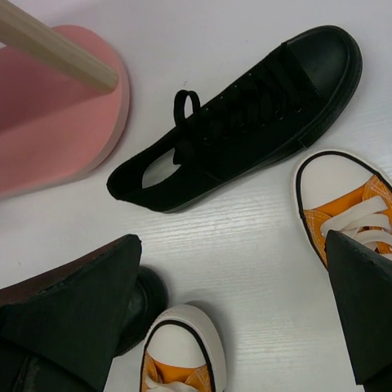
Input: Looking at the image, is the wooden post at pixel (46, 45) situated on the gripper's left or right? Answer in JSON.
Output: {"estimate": "left"}
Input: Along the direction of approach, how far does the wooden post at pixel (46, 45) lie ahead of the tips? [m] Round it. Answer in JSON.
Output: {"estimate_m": 0.18}
